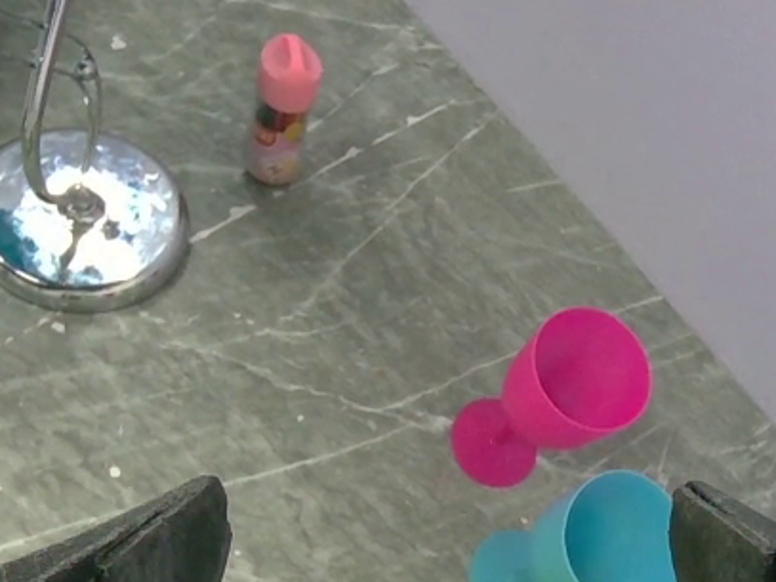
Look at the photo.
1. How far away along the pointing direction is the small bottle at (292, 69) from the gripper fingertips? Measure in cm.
41.4 centimeters
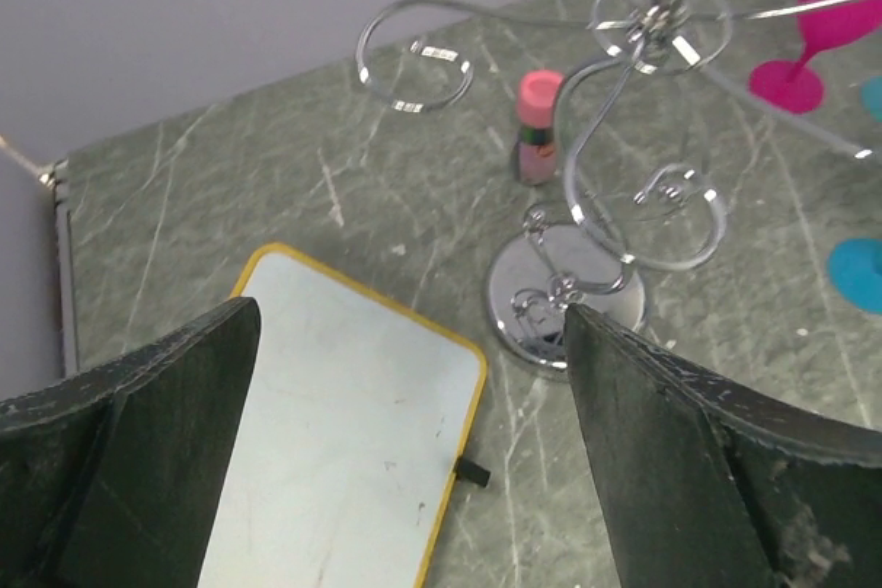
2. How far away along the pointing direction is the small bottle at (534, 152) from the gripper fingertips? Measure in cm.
32.3 centimeters
